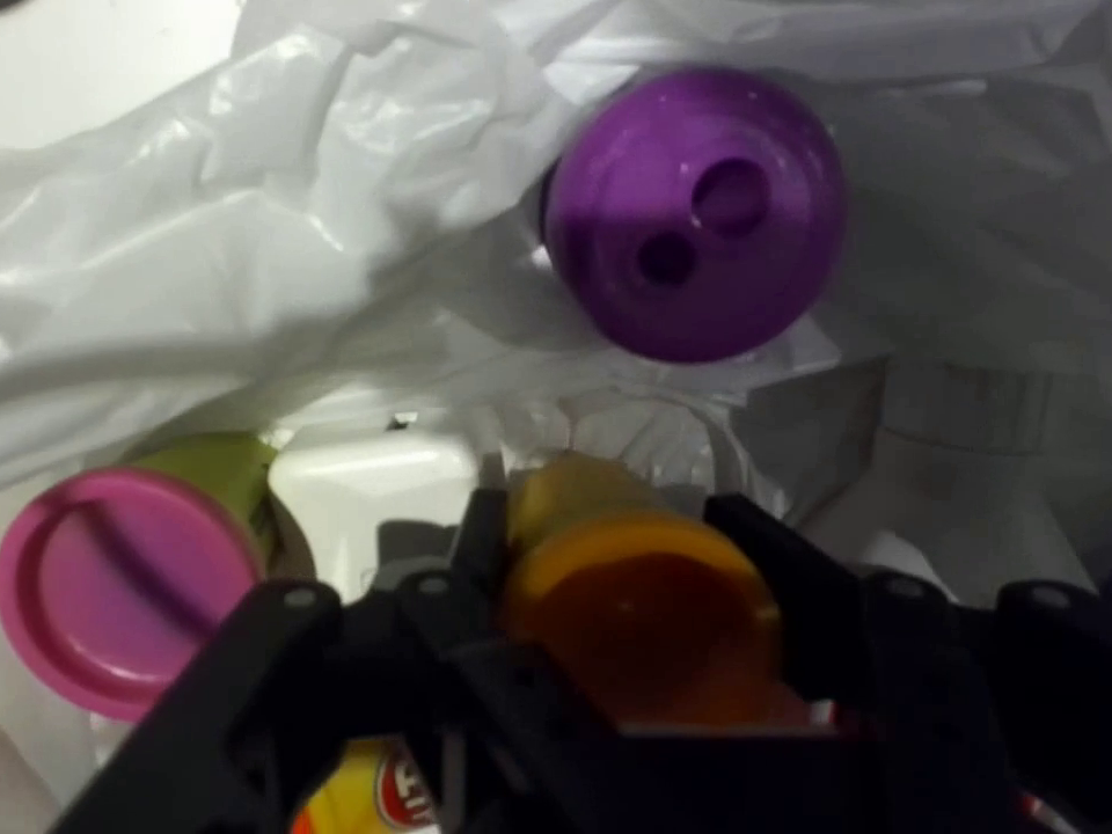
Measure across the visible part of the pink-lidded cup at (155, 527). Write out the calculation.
True span ≈ 6.0 cm
Endpoints: (31, 671), (237, 434)
Span in the image = √((237 - 31)² + (671 - 434)²) = 314 px
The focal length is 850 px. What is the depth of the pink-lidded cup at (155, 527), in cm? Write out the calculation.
Distance from the camera = focal length · true span / span in the image = 850 · 6.0 / 314 = 16.2 cm
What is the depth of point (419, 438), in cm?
17.5
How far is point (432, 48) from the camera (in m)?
0.125
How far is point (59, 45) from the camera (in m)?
0.183
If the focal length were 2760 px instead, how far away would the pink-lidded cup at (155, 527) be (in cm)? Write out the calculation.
Distance from the camera = focal length · true span / span in the image = 2760 · 6.0 / 314 = 52.7 cm
